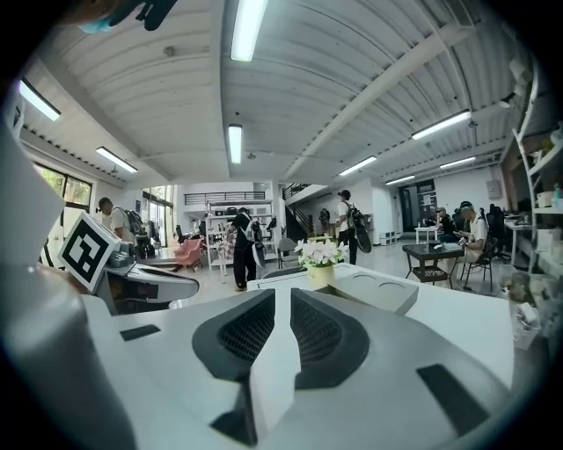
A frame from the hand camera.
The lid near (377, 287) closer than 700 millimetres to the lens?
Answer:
yes
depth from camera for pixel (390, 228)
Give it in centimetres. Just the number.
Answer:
459.0
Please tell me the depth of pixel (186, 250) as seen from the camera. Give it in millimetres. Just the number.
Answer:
3477
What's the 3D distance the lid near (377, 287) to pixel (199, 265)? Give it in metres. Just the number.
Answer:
4.374
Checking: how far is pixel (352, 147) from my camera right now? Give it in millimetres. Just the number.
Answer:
2794
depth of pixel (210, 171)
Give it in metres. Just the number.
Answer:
3.630
